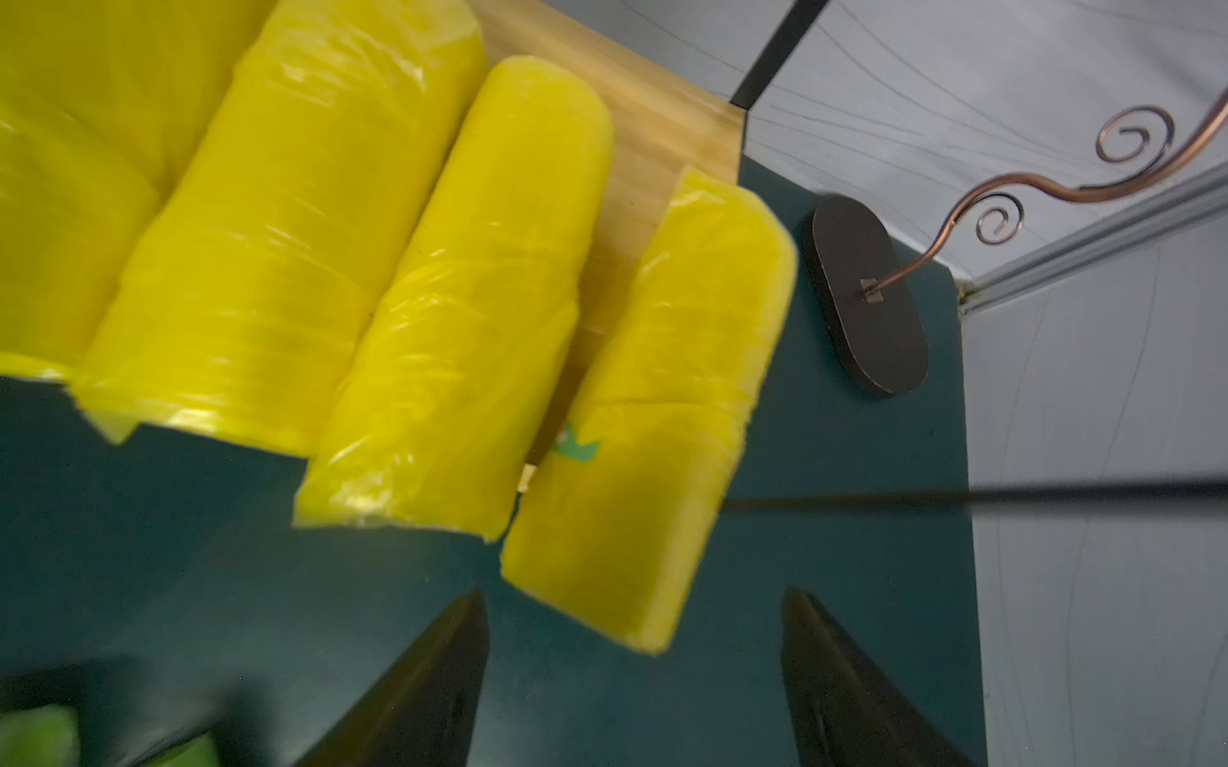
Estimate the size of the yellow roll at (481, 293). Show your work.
Actual size ≈ 14.4 cm
Opposite edges: (396, 524), (565, 71)
Size in the image = √((565 − 396)² + (524 − 71)²) = 483 px
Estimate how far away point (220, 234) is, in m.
0.11
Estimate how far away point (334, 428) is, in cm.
11.3
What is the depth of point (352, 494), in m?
0.10
